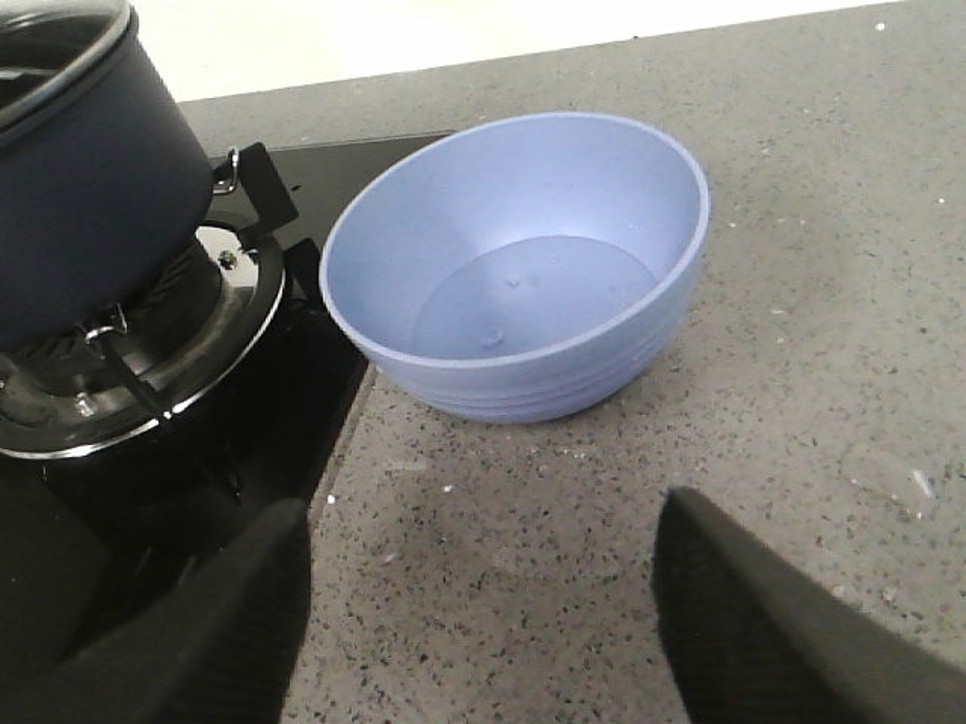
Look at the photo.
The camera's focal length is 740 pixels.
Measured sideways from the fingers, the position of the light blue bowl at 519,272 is 18 mm to the right.
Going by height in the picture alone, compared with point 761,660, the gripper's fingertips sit higher.
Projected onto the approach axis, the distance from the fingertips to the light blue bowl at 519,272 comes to 242 mm.
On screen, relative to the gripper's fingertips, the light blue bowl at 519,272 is higher.
